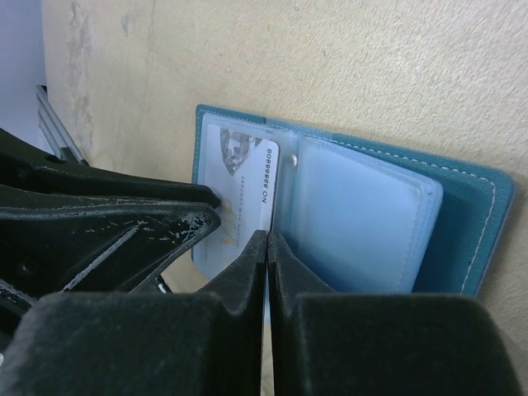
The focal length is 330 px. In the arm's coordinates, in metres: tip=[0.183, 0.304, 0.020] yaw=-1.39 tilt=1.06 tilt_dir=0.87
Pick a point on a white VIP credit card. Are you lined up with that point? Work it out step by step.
White VIP credit card: at (241, 162)
Spot straight below the gripper: (282, 233)
Error right in the picture ≈ -0.014 m
Error up in the picture ≈ 0.034 m
Picture right, in the arm's axes = (cos(yaw), sin(yaw)) = (cos(-1.39), sin(-1.39)) = (0.180, -0.984)
Picture up, in the arm's axes = (-sin(yaw), cos(yaw)) = (0.984, 0.180)
Move = error right × picture right + error up × picture up = -0.014 × (0.180, -0.984) + 0.034 × (0.984, 0.180) = (0.031, 0.020) m
New position = tip + move = (0.183, 0.304) + (0.031, 0.020) = (0.214, 0.324) m
Distance to move = √(0.031² + 0.020²) = 0.037 m
Lined up (within 0.02 m)? 0.037 ≥ 0.02, so no
